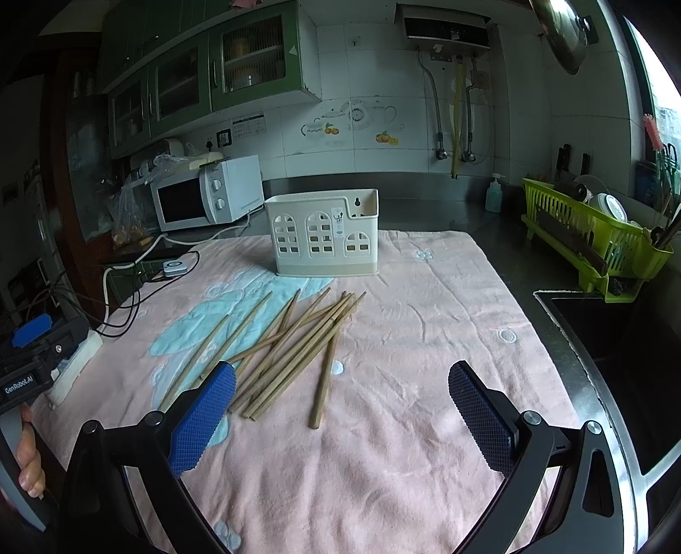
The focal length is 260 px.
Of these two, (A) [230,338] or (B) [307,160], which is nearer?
(A) [230,338]

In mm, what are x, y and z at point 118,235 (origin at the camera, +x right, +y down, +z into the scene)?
(-1098, -274, 940)

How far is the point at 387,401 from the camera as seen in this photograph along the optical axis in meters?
0.243

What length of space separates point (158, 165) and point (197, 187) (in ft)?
0.875

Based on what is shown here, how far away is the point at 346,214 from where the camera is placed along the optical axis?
1.364 feet

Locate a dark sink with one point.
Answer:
[617, 341]

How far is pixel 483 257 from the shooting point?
0.510m

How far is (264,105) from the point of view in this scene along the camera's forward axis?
0.877m

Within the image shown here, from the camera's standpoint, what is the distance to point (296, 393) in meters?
0.261

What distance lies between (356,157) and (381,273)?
0.829 meters

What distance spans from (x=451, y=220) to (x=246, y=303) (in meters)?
0.706

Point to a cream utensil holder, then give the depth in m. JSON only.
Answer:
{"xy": [326, 232], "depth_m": 0.436}

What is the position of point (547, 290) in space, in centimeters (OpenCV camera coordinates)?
(42.2, 0.1, 40.7)

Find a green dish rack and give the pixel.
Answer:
[596,239]

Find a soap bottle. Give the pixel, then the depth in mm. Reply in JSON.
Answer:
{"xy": [494, 196], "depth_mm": 879}

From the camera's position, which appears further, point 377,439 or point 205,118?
point 205,118

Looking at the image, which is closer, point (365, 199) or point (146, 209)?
point (365, 199)

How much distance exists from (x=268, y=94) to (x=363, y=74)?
46.8 centimetres

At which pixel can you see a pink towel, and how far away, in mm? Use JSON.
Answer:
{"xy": [426, 341], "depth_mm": 312}

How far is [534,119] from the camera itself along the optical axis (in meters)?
0.682

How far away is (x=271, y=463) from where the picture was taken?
0.626 ft

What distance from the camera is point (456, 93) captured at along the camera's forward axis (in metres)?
0.786
